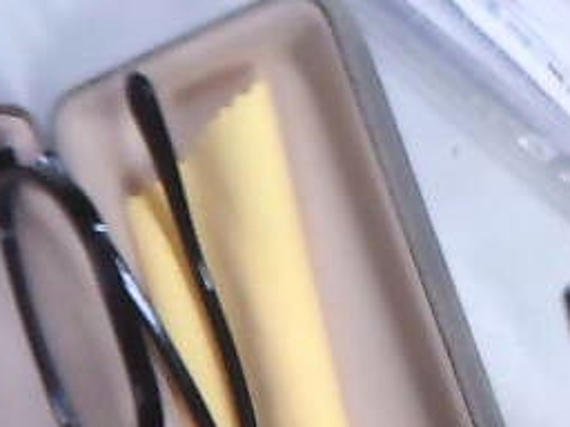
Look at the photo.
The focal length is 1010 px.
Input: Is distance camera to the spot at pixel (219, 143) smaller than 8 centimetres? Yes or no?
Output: No.
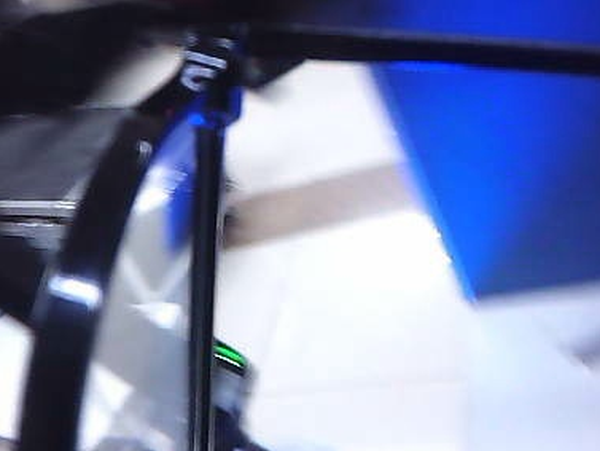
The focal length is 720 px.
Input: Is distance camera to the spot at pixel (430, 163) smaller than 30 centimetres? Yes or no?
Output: No.
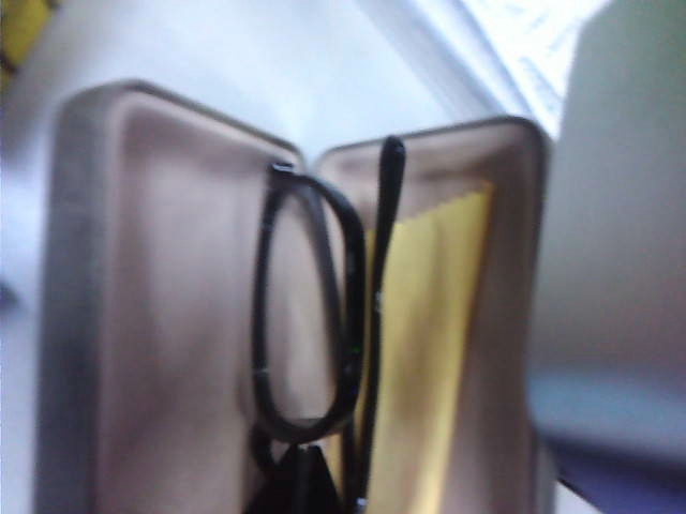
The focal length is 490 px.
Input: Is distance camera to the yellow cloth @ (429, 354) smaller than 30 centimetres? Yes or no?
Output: Yes.
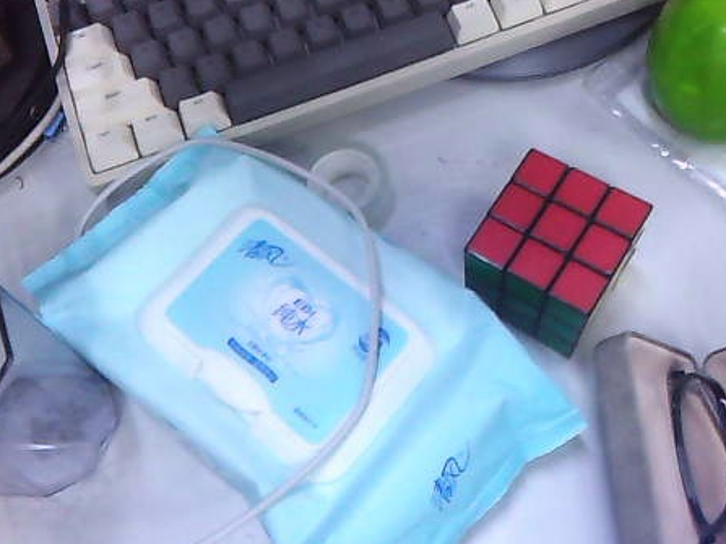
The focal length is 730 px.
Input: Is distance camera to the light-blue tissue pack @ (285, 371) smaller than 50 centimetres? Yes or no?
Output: Yes.
